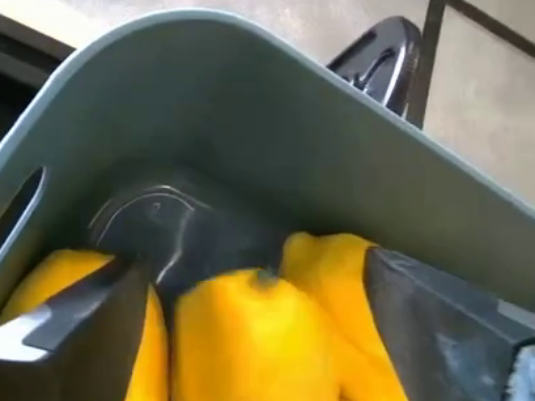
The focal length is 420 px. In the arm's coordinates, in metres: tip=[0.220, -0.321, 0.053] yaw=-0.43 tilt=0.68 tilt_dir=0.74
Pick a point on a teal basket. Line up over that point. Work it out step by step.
Teal basket: at (229, 99)
Going straight down, the gripper lands at: (250, 267)
Error right in the image ≈ -0.010 m
Error up in the image ≈ 0.044 m
Image right, in the arm's axes = (cos(yaw), sin(yaw)) = (cos(-0.43), sin(-0.43)) = (0.909, -0.417)
Image up, in the arm's axes = (-sin(yaw), cos(yaw)) = (0.417, 0.909)
Move = error right × image right + error up × image up = -0.010 × (0.909, -0.417) + 0.044 × (0.417, 0.909) = (0.009, 0.044) m
Goal = tip + move = (0.220, -0.321) + (0.009, 0.044) = (0.229, -0.277) m
Length of the move = √(0.009² + 0.044²) = 0.045 m
Lined up already (within 0.02 m)? 0.045 ≥ 0.02, so no
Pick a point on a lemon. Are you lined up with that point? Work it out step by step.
Lemon: at (247, 357)
Going straight down, the gripper lands at: (250, 267)
Error right in the image ≈ -0.003 m
Error up in the image ≈ -0.024 m
Image right, in the arm's axes = (cos(yaw), sin(yaw)) = (cos(-0.43), sin(-0.43)) = (0.909, -0.417)
Image up, in the arm's axes = (-sin(yaw), cos(yaw)) = (0.417, 0.909)
Move = error right × image right + error up × image up = -0.003 × (0.909, -0.417) + (-0.024) × (0.417, 0.909) = (-0.013, -0.021) m
Goal = tip + move = (0.220, -0.321) + (-0.013, -0.021) = (0.207, -0.342) m
Length of the move = √((-0.013)² + (-0.021)²) = 0.025 m
Lined up (within 0.02 m)? 0.025 ≥ 0.02, so no
